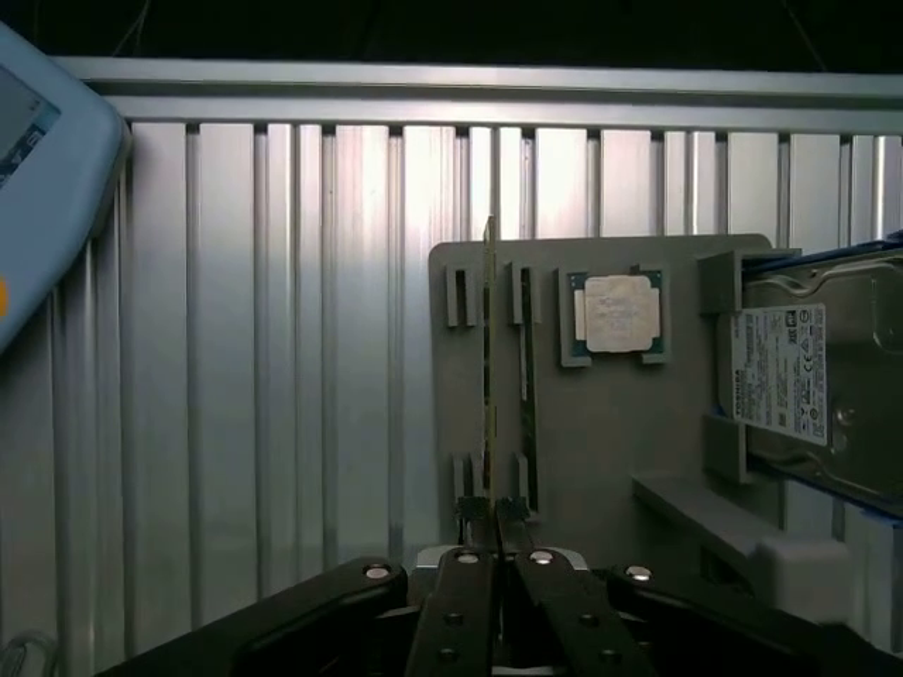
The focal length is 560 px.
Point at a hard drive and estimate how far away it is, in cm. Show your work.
Location: (820, 381)
Opposite edges: (810, 255), (810, 484)
Apparent span = 484 - 255 = 229 px
Physical span ~ 10.4 cm
Distance = focal length * physical span / apparent span = 560 * 10.4 / 229 = 25.4 cm
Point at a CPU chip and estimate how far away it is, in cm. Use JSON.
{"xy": [615, 313], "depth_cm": 31.5}
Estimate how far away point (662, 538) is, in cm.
33.2
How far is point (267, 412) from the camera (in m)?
0.330
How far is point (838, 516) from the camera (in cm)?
34.7
